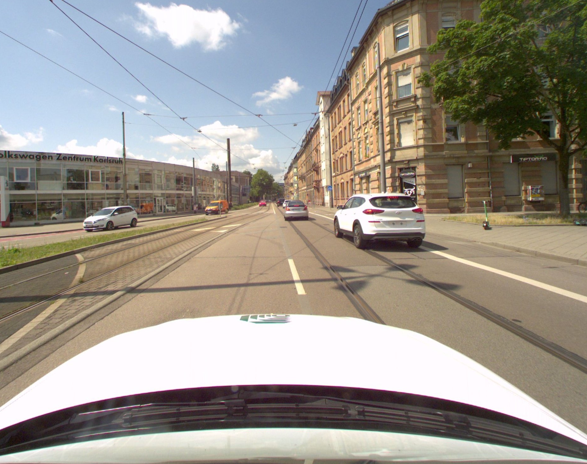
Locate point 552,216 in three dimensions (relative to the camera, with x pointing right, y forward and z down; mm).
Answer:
(12404, 16345, -849)

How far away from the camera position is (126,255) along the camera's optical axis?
864cm

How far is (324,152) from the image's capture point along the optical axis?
48.1 meters

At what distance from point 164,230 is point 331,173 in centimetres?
3138

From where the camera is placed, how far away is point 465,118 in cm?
1816

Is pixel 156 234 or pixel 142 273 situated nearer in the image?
pixel 142 273

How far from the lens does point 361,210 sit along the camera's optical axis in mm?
9190

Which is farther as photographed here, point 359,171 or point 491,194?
point 359,171

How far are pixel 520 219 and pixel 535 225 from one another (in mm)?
917

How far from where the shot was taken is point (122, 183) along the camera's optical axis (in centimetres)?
3619

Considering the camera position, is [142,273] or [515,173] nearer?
[142,273]

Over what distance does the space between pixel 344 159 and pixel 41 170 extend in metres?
35.3

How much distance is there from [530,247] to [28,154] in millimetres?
38148

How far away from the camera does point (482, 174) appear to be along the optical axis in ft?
74.8

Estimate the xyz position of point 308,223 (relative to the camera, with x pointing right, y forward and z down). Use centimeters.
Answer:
(82, 1906, -58)

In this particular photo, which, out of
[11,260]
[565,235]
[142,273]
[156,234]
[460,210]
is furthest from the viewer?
[460,210]

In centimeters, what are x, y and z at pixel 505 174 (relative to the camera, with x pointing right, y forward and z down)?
(1495, 2331, -417)

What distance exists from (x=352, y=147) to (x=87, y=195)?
30.5 meters

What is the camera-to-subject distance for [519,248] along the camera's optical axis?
885 centimetres

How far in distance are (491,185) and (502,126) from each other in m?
8.01

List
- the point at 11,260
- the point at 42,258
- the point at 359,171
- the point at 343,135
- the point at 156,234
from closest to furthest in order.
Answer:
the point at 11,260 < the point at 42,258 < the point at 156,234 < the point at 359,171 < the point at 343,135

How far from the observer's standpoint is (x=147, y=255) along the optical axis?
8.67 m

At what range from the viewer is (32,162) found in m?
27.5
